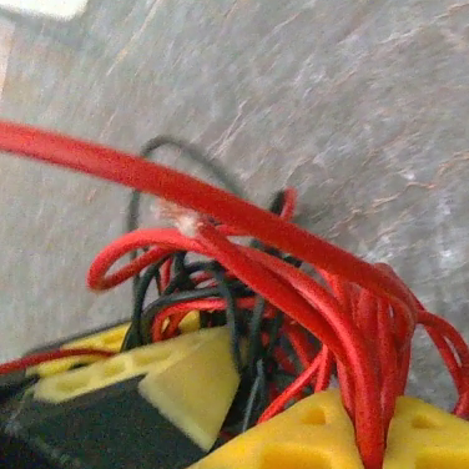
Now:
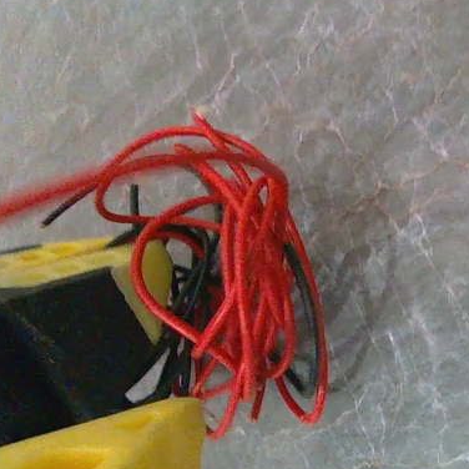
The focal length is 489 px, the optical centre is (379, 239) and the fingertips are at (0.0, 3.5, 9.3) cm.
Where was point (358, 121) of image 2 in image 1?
[339, 154]
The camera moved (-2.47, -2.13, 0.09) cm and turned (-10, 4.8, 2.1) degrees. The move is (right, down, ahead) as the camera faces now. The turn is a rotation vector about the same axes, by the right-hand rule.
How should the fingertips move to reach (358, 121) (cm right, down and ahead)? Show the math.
Same point in image 1: (339, 154)
Lens distortion: small
With the camera's turn undone = (339, 154) rotated by (10, -4.8, -2.1) degrees = (289, 63)
Shift in x = 289 - 358 = -69 px
Pixels from centre = 289 - 379 = -90 px
Depth = (focal length × move right - pixels from centre × move ahead) / shift = (489 × (-2.47) - (-90) × 0.09) / (-69) = (-1207.83 - (-8.1)) / (-69) = -1199.73 / (-69) = 17.4 cm
Right of the camera = (x - centre x) × depth / focal length = (358 - 379) × 17.4 / 489 = -0.7 cm
Down from the camera = (y - centre y) × depth / focal length = (121 - 239) × 17.4 / 489 = -4.2 cm
From the fingertips = (right, down, depth) - fingertips = (-0.7, -4.2, 17.4) - (0.0, 3.5, 9.3) = (-0.7, -7.7, 8.1) cm
Between the fingers? no
